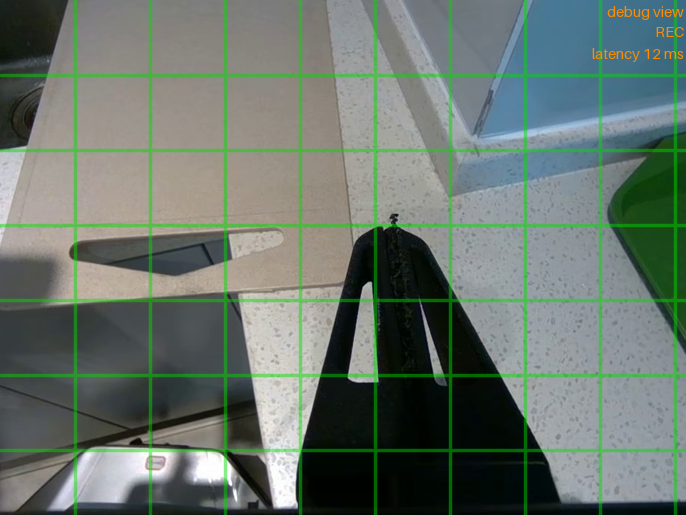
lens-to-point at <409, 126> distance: 39.8 cm
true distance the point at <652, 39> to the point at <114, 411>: 83.6 cm
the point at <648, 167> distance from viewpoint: 37.5 cm
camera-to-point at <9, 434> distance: 73.4 cm
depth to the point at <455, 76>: 33.5 cm
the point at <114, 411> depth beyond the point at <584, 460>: 47.8 cm
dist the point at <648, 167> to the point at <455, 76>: 18.3 cm
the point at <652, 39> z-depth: 29.1 cm
